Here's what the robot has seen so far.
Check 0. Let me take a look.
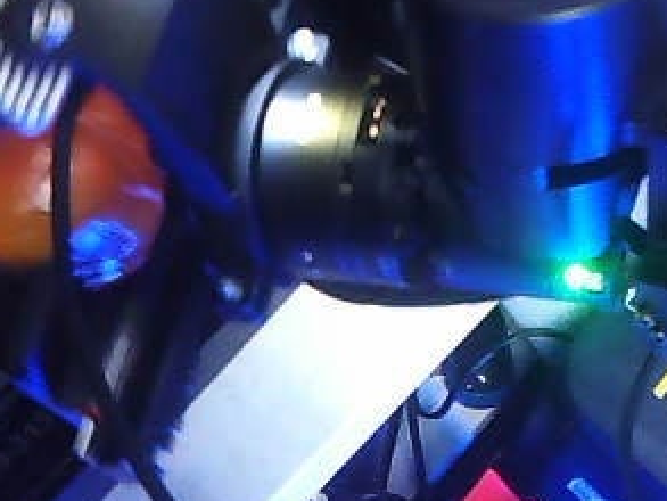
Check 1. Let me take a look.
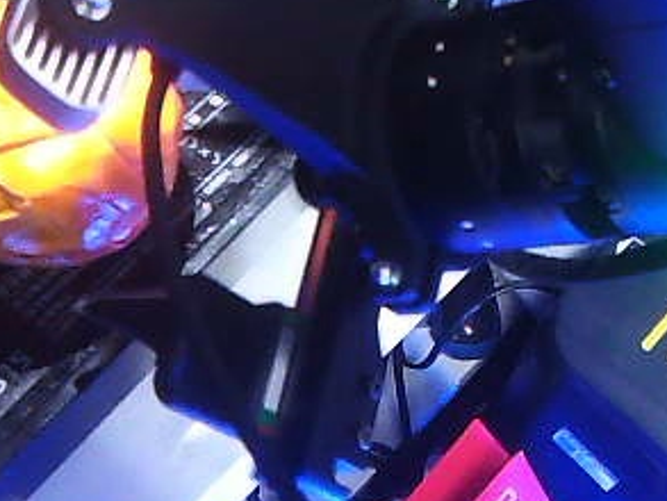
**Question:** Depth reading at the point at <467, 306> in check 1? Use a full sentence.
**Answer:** The point at <467, 306> in check 1 lies at roughly 762 mm from the camera.

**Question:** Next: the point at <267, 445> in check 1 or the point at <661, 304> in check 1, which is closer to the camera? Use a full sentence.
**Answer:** Comparing the point at <267, 445> in check 1 and the point at <661, 304> in check 1, the smaller distance from the camera belongs to the point at <267, 445> in check 1.

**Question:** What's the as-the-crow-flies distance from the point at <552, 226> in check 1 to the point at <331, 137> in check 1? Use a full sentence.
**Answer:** The distance separating the point at <552, 226> in check 1 and the point at <331, 137> in check 1 is roughly 50 mm.

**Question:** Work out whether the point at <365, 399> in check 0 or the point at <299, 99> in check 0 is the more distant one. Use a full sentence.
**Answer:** Comparing the point at <365, 399> in check 0 with the point at <299, 99> in check 0, the object at greater depth is the point at <365, 399> in check 0.

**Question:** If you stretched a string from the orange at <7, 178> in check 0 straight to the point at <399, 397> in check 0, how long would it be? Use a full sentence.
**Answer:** In the real scene, the orange at <7, 178> in check 0 and the point at <399, 397> in check 0 are separated by 192 mm, point to point.

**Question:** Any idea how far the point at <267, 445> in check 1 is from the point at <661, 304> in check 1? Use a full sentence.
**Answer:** The distance of the point at <267, 445> in check 1 from the point at <661, 304> in check 1 is about 488 mm.

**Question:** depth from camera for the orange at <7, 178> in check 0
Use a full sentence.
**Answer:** The depth of the orange at <7, 178> in check 0 is 249 mm.

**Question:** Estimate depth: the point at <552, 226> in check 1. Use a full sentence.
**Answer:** The point at <552, 226> in check 1 appears at a camera distance of 211 mm.

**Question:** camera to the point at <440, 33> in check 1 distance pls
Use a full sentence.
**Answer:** From where the picture was taken, the point at <440, 33> in check 1 is about 225 mm away.

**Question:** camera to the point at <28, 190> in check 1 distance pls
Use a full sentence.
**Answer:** The point at <28, 190> in check 1 is at a depth of 298 mm.

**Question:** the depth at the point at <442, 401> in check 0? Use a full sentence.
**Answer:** The z-distance from the camera to the point at <442, 401> in check 0 is 847 mm.

